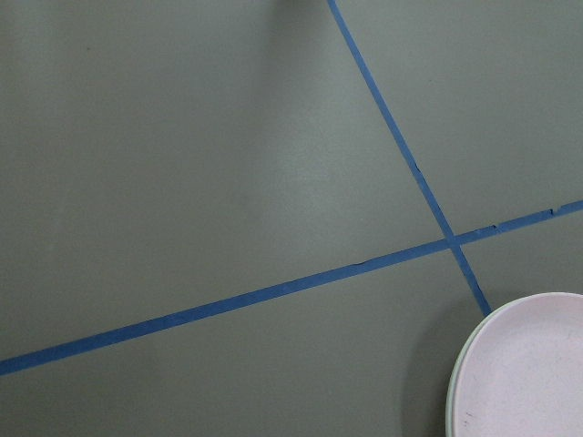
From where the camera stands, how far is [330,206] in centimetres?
38.3

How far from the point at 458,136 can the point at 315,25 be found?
0.655 feet

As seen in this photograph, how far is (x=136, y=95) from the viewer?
1.295 ft

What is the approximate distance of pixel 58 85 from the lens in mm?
384

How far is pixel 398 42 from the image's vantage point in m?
0.490

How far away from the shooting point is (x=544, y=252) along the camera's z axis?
405mm

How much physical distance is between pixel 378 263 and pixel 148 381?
0.205 m

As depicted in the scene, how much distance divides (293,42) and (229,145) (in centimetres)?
15.4

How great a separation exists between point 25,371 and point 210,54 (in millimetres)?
324

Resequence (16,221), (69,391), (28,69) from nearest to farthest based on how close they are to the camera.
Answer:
(69,391)
(16,221)
(28,69)

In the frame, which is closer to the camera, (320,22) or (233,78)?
(233,78)

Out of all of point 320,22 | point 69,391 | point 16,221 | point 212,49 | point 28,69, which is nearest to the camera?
point 69,391

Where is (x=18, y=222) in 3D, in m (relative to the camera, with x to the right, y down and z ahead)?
(-0.212, 0.001, 0.327)

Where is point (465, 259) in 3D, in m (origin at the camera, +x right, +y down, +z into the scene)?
(0.158, 0.035, 0.386)

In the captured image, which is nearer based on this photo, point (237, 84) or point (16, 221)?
point (16, 221)

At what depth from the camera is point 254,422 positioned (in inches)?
11.79

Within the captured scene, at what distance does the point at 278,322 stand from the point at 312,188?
12.6 cm

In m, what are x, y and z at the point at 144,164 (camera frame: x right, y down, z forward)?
(-0.128, -0.049, 0.367)

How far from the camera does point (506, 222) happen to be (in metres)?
0.412

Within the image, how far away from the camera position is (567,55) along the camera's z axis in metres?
0.538

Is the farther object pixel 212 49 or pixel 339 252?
pixel 212 49

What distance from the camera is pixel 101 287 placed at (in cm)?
31.9

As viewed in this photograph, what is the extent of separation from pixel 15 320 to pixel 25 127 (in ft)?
0.548
